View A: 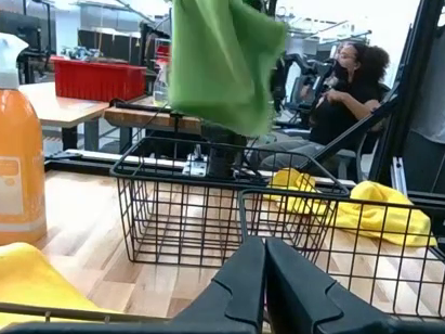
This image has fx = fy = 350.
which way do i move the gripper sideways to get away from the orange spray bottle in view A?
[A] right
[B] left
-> A
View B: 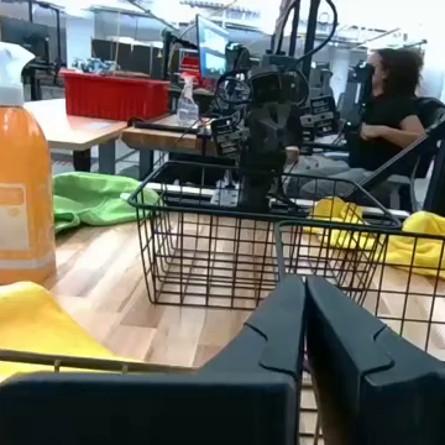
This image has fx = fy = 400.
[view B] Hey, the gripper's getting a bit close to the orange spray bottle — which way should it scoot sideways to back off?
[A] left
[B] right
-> B
